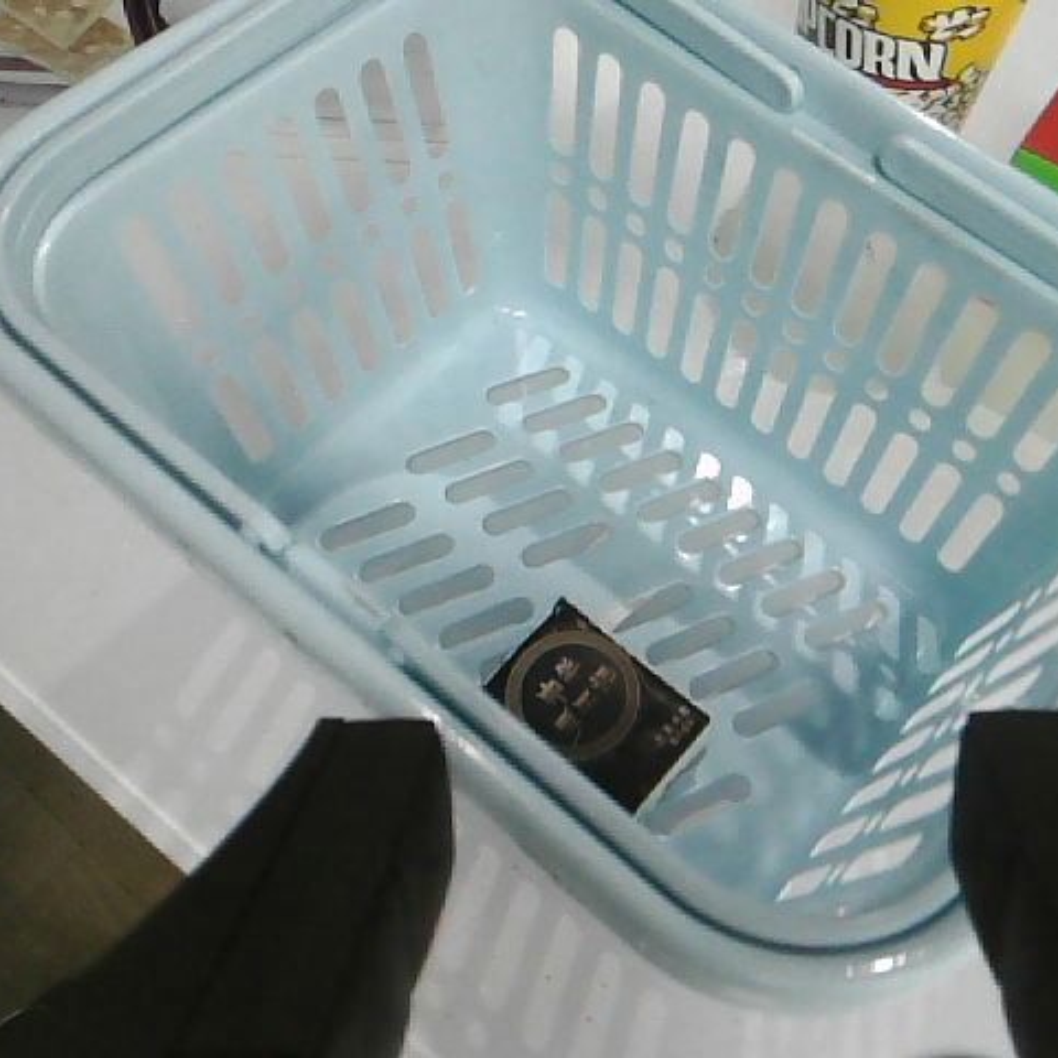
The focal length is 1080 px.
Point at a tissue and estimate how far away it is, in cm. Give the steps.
Location: (596, 704)
Edges: (527, 642), (676, 771)
Span in the image = √((676 − 527)² + (771 − 642)²) = 197 px
Real span ≈ 6.9 cm
Distance = focal length × real span ÷ span in the image = 1080 × 6.9 ÷ 197 = 37.8 cm
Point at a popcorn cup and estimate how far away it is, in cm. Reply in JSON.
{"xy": [898, 51], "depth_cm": 47.3}
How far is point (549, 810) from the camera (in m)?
0.223
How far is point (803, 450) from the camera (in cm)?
44.5
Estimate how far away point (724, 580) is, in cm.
44.5
